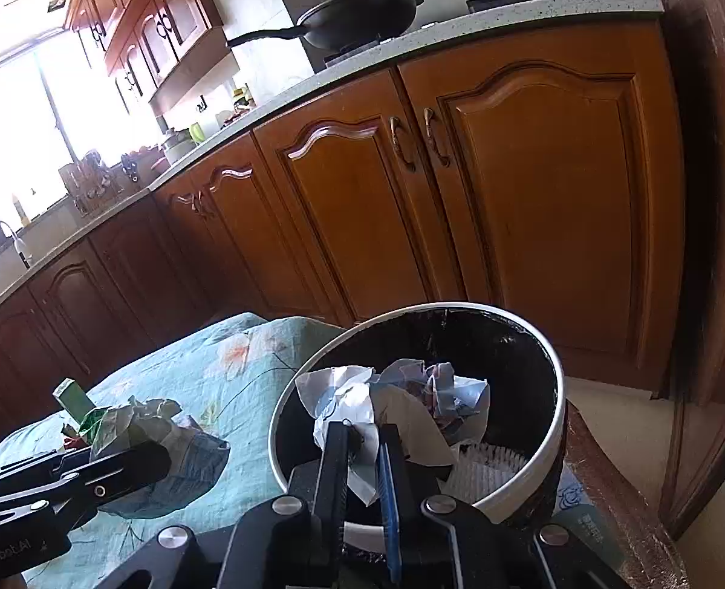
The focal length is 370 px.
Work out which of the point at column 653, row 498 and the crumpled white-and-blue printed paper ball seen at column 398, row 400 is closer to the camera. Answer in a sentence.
Pretty sure it's the crumpled white-and-blue printed paper ball seen at column 398, row 400.
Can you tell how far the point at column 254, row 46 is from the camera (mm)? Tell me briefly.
1075 millimeters.
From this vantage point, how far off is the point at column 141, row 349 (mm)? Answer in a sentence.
The camera is 1532 millimeters from the point at column 141, row 349.
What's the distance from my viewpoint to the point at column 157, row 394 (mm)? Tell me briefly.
Roughly 415 millimeters.
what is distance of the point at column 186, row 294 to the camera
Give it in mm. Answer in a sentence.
I'd estimate 1688 millimeters.
